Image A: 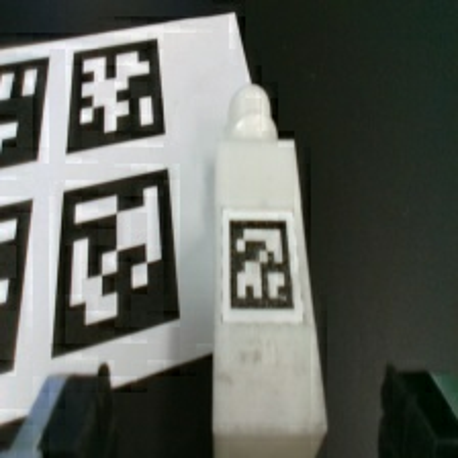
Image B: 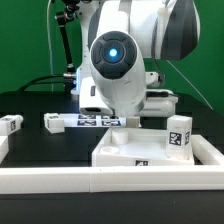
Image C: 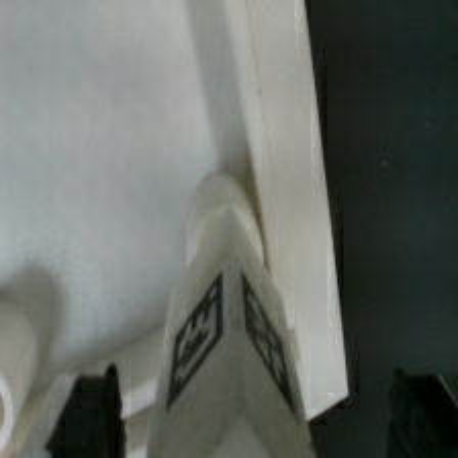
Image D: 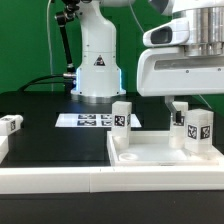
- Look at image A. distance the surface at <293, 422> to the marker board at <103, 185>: 11.0 cm
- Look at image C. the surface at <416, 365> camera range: 19.0 cm
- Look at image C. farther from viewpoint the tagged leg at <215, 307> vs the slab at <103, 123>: The slab
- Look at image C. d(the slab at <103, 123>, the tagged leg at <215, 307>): 8.5 cm
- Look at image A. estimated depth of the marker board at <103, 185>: 15.2 cm
